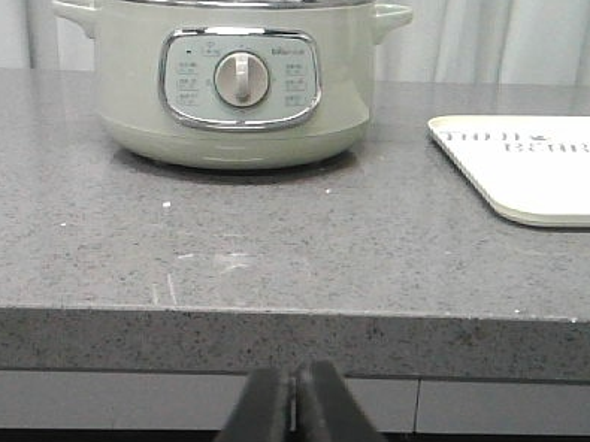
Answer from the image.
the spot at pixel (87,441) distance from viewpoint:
44cm
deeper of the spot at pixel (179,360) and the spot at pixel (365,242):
the spot at pixel (365,242)
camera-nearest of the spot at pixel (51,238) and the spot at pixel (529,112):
the spot at pixel (51,238)
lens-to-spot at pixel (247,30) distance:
53cm
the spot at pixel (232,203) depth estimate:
54cm
